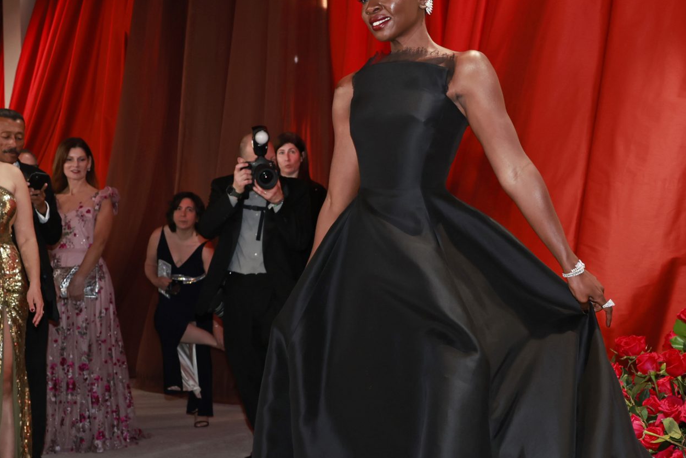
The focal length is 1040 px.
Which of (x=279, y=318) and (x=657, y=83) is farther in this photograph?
(x=657, y=83)

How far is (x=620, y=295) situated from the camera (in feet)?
12.3

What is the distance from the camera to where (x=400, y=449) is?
2.13 metres

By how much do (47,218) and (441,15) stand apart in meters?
1.94

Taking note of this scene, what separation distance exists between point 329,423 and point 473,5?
2622 mm

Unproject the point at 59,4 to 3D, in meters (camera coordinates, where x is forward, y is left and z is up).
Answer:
(9.23, 2.42, 1.91)

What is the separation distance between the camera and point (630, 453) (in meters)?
1.98

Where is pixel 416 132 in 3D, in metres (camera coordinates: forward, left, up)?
(2.27, -0.16, 0.21)

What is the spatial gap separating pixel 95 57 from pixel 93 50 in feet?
0.23

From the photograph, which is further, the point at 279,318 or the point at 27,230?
the point at 27,230

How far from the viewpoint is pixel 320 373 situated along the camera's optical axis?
2272mm

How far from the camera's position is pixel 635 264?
3.73 m

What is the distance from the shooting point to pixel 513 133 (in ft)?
7.43

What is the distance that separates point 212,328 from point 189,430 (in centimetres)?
59

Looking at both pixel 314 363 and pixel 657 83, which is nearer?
pixel 314 363

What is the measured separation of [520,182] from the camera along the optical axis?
7.30 ft

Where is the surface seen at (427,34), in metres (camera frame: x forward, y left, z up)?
(2.33, -0.19, 0.43)

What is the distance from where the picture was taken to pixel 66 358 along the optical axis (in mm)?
5057

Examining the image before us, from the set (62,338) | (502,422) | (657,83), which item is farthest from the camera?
(62,338)

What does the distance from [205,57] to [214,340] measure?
80.7 inches

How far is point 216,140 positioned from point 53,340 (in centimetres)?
214

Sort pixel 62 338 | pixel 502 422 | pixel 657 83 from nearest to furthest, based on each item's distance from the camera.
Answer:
pixel 502 422 → pixel 657 83 → pixel 62 338

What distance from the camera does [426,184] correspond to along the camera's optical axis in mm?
2266
